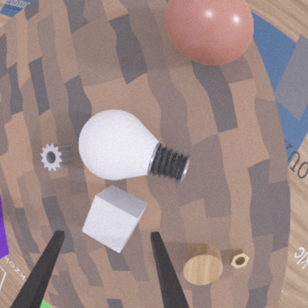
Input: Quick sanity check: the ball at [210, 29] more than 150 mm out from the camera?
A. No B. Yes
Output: A
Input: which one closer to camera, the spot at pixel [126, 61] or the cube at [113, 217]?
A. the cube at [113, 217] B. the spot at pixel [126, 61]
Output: A
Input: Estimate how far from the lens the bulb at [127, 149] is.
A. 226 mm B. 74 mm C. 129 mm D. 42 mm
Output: C
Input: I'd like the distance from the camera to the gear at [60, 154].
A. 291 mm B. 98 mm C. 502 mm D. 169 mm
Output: D
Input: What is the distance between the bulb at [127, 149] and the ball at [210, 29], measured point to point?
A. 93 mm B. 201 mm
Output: A
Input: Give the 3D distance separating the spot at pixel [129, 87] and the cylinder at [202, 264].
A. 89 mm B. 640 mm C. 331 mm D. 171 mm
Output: D
